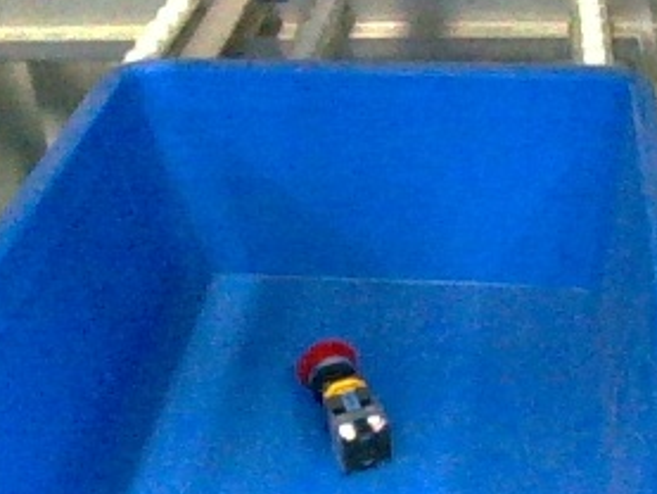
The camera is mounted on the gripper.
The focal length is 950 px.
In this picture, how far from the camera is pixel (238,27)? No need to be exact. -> Maybe 0.98 m.
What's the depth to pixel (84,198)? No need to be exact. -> About 0.58 m from the camera.
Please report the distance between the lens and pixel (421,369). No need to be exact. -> Pixel (421,369) sits about 0.63 m away.
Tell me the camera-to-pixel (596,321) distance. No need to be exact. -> Depth: 0.64 m.
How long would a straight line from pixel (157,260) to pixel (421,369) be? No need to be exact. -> Somewhere around 0.20 m.
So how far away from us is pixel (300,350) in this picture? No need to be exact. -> It's roughly 0.65 m from the lens.
